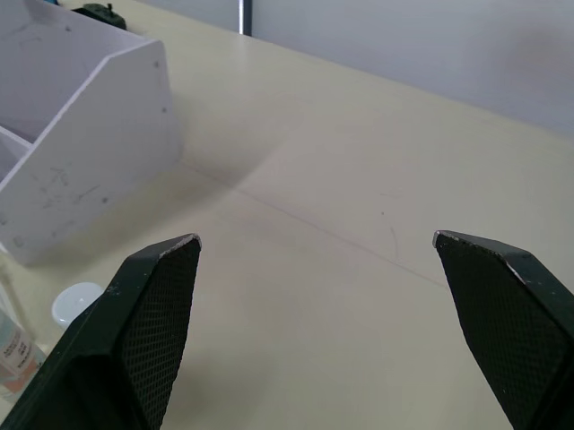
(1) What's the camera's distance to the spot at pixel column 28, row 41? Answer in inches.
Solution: Roughly 12.7 inches from the viewpoint.
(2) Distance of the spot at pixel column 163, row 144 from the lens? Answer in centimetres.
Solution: Around 37.3 centimetres.
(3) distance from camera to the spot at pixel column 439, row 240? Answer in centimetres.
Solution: The spot at pixel column 439, row 240 sits about 10.1 centimetres away.
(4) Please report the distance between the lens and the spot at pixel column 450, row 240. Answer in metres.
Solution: The depth is 0.095 metres.
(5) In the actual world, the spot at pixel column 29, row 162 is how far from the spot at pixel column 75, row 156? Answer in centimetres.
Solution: I'd say 3.5 centimetres.
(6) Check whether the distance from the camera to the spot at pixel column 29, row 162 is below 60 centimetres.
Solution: Yes
